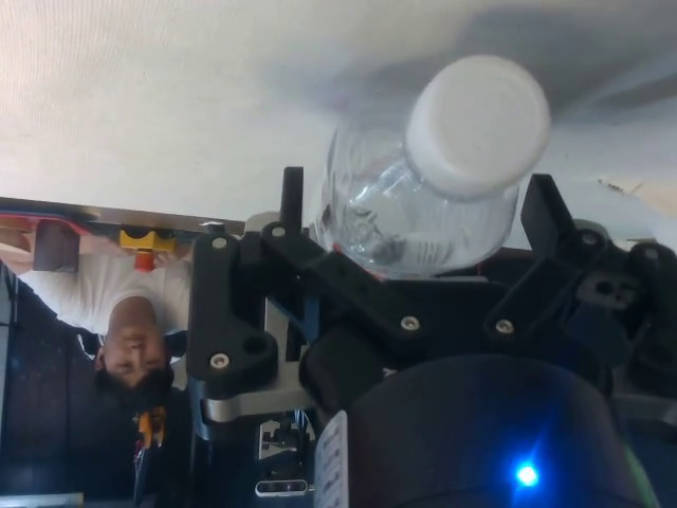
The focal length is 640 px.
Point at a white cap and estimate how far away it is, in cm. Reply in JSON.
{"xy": [475, 127], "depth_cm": 15.1}
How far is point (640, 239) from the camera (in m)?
0.608
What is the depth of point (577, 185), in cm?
37.4
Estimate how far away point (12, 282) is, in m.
4.172
